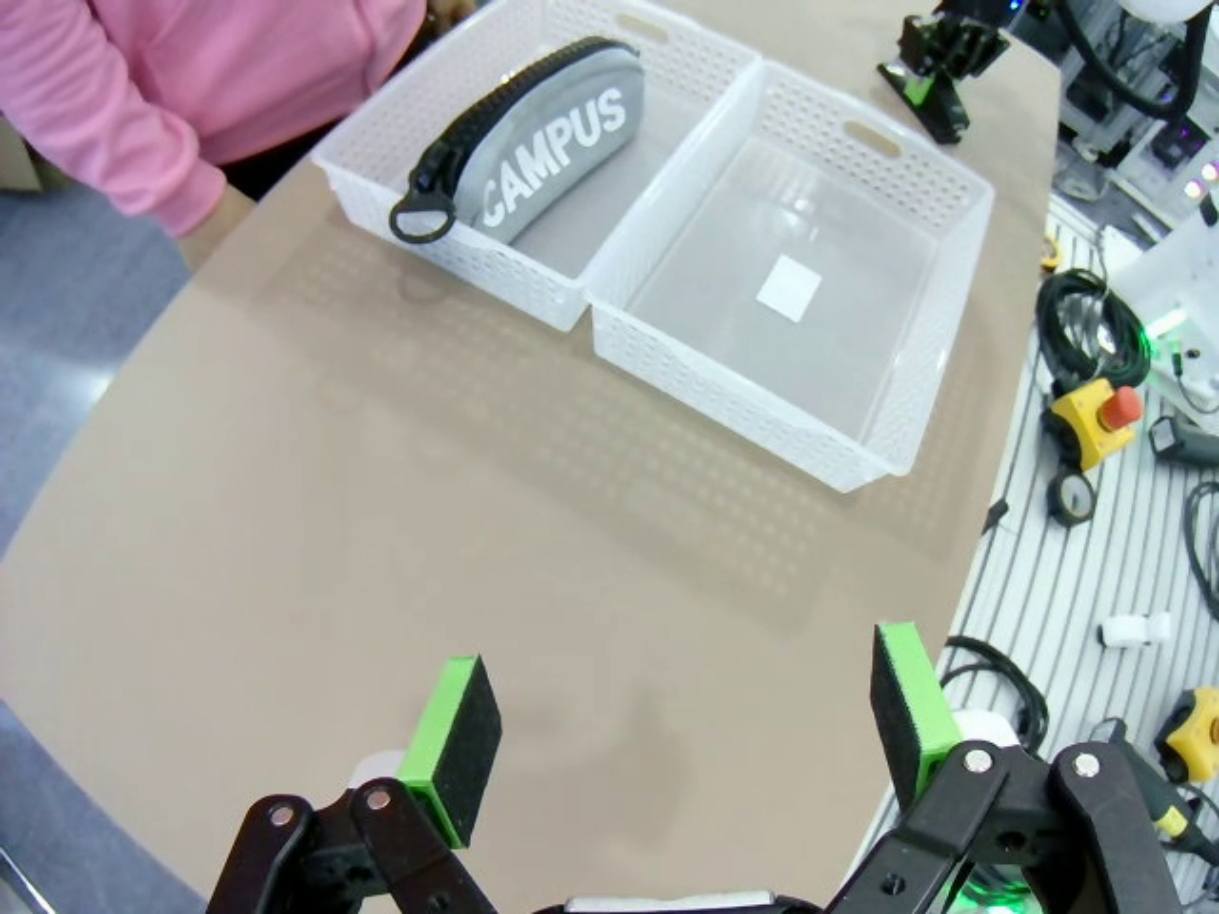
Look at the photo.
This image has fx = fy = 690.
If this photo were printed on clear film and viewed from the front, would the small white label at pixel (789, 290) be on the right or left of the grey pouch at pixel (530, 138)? right
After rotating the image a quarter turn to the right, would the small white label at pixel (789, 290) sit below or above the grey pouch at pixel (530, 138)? below
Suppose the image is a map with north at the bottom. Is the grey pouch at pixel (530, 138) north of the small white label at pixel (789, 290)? no
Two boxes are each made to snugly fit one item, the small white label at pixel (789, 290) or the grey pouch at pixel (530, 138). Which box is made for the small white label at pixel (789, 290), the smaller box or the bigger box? the smaller box
